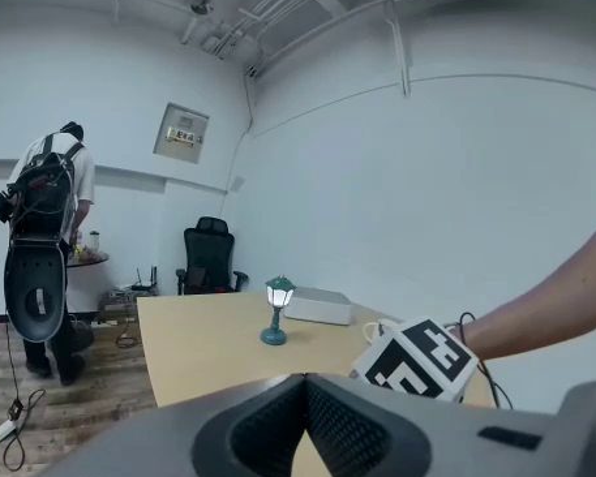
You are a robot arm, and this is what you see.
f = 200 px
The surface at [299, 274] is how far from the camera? I'd say 139 centimeters.
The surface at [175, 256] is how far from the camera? I'd say 185 centimeters.
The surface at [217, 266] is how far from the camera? I'd say 192 centimeters.
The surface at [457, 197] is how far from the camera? I'd say 78 centimeters.
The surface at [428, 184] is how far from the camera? I'd say 88 centimeters.
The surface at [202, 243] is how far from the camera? I'd say 186 centimeters.
